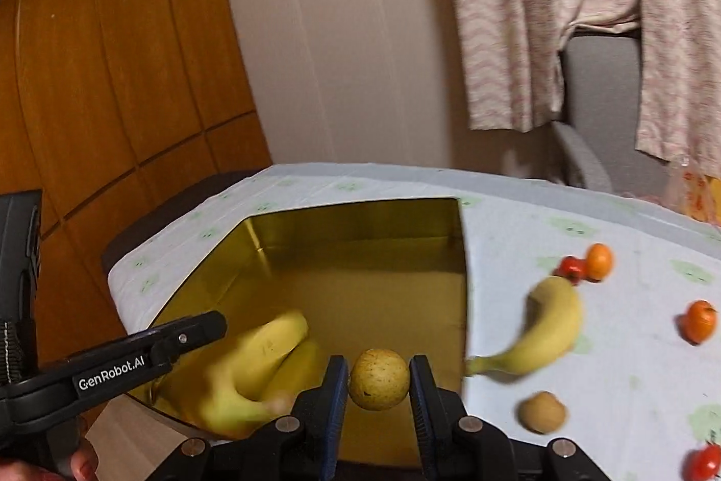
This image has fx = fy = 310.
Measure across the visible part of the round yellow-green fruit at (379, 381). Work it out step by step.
Physical span ≈ 2.5 cm
Edge pixels: (379, 348), (379, 411)
Span in the image = 411 - 348 = 63 px
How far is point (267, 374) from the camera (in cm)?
23.6
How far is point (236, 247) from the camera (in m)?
0.374
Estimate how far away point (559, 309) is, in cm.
18.3
